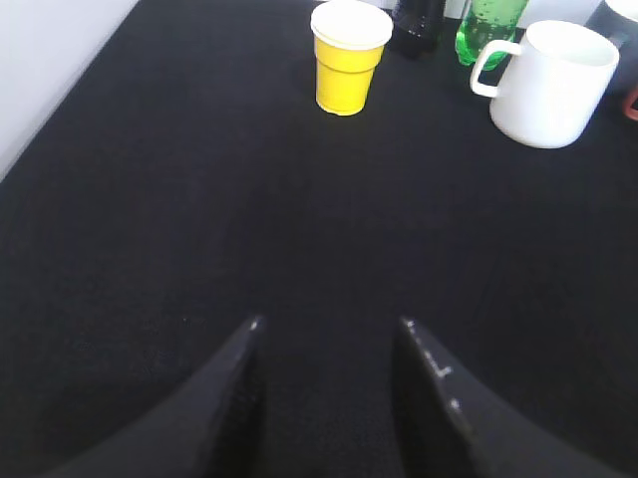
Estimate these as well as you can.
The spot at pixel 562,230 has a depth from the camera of 39 centimetres.
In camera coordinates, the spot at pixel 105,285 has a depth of 32 centimetres.
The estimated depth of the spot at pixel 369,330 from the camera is 31 centimetres.
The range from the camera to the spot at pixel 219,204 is 37 centimetres.
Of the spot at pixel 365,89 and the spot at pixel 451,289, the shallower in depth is the spot at pixel 451,289.
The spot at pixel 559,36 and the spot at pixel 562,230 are 19 centimetres apart.
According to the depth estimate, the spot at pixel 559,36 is 45 centimetres from the camera.
